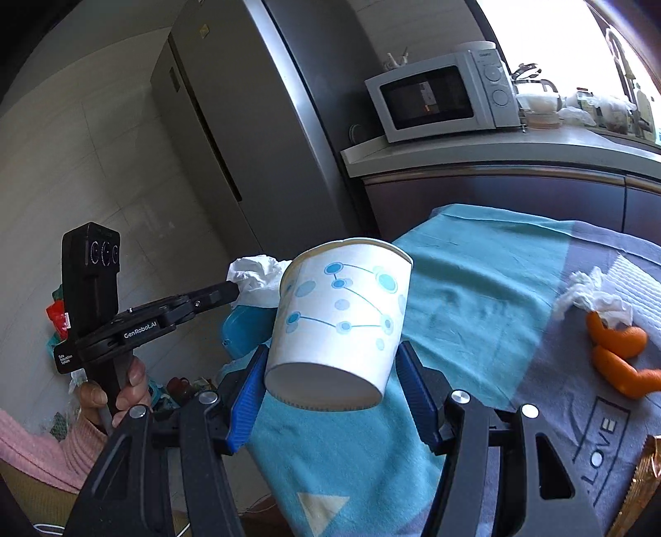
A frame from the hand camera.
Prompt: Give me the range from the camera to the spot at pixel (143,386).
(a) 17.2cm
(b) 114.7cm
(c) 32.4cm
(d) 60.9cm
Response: (a)

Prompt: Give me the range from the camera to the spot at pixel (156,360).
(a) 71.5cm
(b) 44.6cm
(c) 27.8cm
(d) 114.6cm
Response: (d)

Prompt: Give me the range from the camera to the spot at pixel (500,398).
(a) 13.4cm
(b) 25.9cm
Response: (a)

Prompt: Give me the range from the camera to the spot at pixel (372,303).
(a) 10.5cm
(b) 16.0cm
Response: (a)

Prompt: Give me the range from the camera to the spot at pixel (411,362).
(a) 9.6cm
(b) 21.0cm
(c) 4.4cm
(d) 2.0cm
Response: (a)

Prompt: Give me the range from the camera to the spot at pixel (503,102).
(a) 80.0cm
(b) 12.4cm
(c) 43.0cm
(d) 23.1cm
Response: (c)

